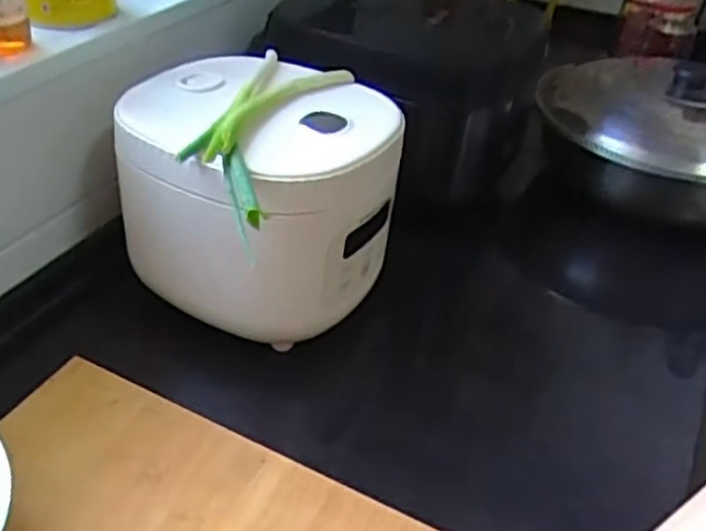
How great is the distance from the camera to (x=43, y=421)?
1.879ft

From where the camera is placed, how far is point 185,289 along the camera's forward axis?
642 mm

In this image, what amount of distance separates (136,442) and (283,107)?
29.2cm

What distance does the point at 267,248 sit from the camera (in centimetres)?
59.3

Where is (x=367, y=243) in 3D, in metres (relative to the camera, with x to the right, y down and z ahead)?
(0.011, -0.019, 0.638)

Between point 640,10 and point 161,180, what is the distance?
979 millimetres

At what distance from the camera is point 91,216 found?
28.87 inches

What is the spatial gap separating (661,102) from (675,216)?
5.05 inches

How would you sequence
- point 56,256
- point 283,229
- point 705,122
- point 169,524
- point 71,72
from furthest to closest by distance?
point 705,122
point 56,256
point 71,72
point 283,229
point 169,524

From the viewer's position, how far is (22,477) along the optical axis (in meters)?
0.524

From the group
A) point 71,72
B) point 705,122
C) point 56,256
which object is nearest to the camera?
point 71,72

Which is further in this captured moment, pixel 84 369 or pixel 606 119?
pixel 606 119

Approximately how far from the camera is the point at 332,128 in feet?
1.988

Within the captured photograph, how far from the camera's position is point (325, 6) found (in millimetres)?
858

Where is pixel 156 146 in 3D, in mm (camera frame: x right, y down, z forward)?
(-156, -94, 577)

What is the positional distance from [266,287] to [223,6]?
369 mm

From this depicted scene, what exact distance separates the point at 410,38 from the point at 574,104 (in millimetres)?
208

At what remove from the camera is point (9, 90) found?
60.0 cm

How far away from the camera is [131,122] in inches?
23.61

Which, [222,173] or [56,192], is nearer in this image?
[222,173]

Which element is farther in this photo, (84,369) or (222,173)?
(84,369)

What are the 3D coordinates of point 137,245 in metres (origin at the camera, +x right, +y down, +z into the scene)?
(-0.196, -0.018, 0.659)

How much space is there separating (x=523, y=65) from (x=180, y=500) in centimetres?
57.5
